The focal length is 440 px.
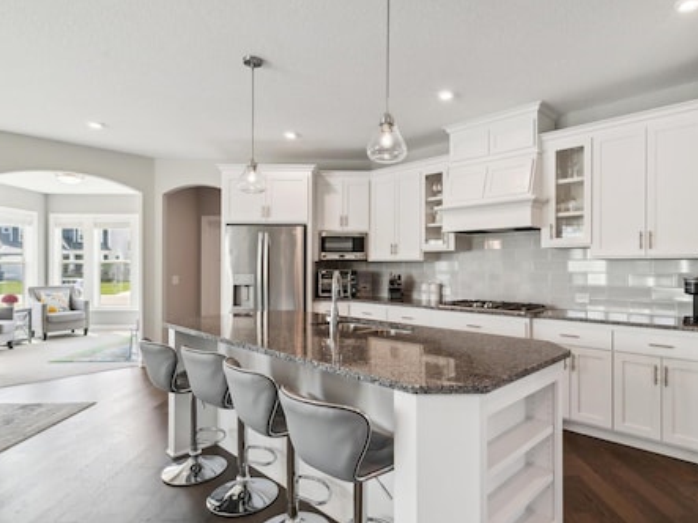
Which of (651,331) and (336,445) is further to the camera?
(651,331)

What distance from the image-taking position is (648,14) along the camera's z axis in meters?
2.29

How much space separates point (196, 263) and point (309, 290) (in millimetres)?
2766

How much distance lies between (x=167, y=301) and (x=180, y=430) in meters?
3.39

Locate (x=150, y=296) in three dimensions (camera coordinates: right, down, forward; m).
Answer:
(-2.52, 0.45, 5.86)

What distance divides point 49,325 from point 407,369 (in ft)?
25.7

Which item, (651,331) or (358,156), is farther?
(358,156)

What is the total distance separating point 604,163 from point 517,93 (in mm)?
879

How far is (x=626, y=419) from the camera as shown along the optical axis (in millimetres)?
2985

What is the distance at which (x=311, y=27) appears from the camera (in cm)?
256

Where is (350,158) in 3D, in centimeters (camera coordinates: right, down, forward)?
(4, -132, 562)

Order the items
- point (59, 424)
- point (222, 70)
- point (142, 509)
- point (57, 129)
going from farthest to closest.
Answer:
point (57, 129)
point (59, 424)
point (222, 70)
point (142, 509)

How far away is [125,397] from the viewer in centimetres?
450

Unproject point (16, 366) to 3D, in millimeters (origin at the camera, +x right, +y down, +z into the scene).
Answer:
(-4162, 1318, 5883)

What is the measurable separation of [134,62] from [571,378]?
386 centimetres

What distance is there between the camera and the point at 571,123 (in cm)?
387

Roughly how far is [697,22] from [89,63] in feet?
12.5

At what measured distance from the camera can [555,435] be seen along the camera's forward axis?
6.35 ft

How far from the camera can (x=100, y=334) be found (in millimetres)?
8267

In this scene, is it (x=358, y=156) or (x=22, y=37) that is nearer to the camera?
(x=22, y=37)

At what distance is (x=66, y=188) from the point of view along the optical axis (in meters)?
8.28

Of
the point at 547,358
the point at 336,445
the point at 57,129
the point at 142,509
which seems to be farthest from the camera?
the point at 57,129

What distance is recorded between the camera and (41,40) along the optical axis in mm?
2807
